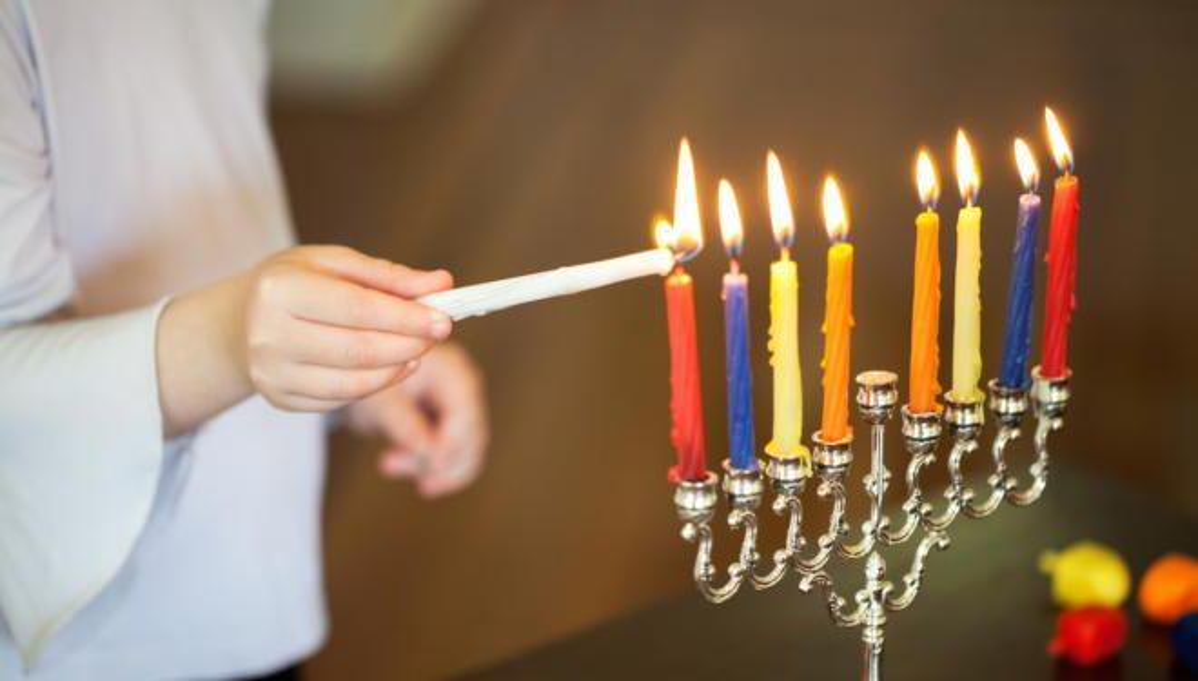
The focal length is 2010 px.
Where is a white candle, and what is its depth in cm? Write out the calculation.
Location: (547, 284)
Edges: (418, 302), (672, 258)
Apparent size = sqrt((672 - 418)^2 + (302 - 258)^2) = 258 px
True size: about 8.5 cm
Depth = focal length * true size / apparent size = 2010 * 8.5 / 258 = 66.2 cm
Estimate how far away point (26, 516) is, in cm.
78.8
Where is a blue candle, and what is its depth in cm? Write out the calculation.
Location: (737, 340)
Edges: (726, 180), (745, 467)
Apparent size = sqrt((745 - 726)^2 + (467 - 180)^2) = 288 px
True size: about 9.6 cm
Depth = focal length * true size / apparent size = 2010 * 9.6 / 288 = 67.0 cm
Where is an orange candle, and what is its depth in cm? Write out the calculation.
Location: (837, 316)
Edges: (835, 180), (835, 440)
Apparent size = 440 - 180 = 260 px
True size: about 8.9 cm
Depth = focal length * true size / apparent size = 2010 * 8.9 / 260 = 68.8 cm
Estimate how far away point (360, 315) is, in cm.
69.0
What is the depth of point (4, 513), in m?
0.79
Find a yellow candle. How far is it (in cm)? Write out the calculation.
Location: (785, 322)
Edges: (774, 155), (788, 453)
Apparent size = sqrt((788 - 774)^2 + (453 - 155)^2) = 298 px
True size: about 10.1 cm
Depth = focal length * true size / apparent size = 2010 * 10.1 / 298 = 68.1 cm
